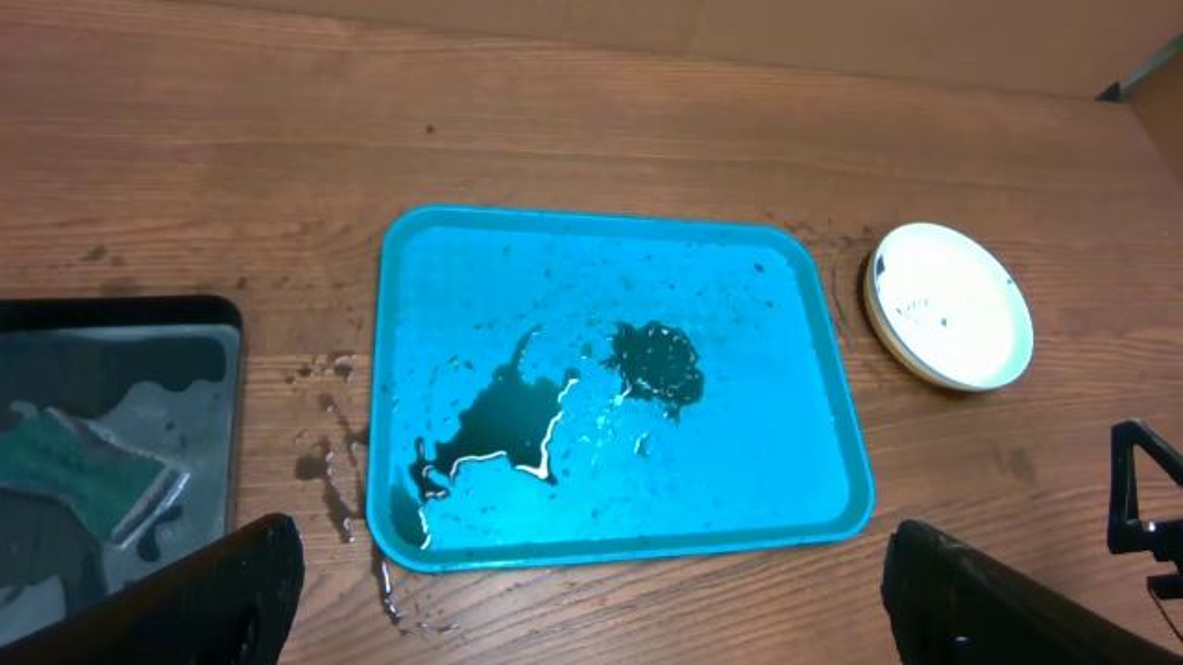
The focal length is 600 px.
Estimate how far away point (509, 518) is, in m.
0.446
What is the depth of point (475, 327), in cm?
50.1
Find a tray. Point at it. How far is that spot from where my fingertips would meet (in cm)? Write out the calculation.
Where the fingertips would meet: pixel (586, 546), depth ≈ 9.5 cm
Tray: pixel (614, 422), depth ≈ 49.6 cm
Forward = object depth − fingertip depth = 49.6 − 9.5 = 40.1 cm
Right of the fingertips ≈ 1.9 cm
Down from the fingertips ≈ 3.9 cm
Distance = √(forward² + right² + down²) = √(40.1² + 1.9² + 3.9²) = 40.3 cm
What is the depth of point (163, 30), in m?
0.556
